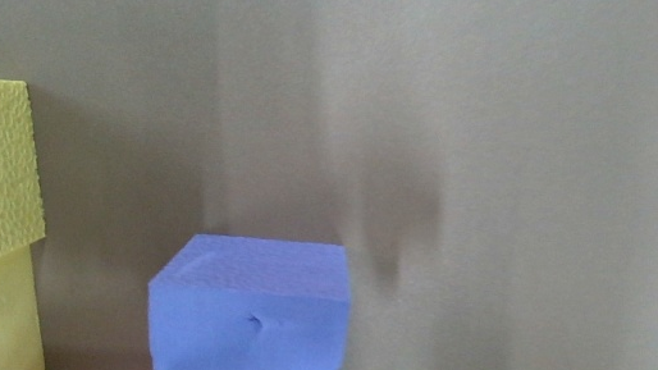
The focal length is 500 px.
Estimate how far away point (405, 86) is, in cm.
18.9
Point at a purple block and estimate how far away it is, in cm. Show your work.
Location: (250, 313)
Endpoints: (149, 345), (342, 358)
Size in the image = √((342 - 149)² + (358 - 345)²) = 193 px
Physical size ≈ 5.5 cm
Depth = focal length · physical size / size in the image = 500 · 5.5 / 193 = 14.2 cm
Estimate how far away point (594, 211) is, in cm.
20.3
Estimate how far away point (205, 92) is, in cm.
18.8
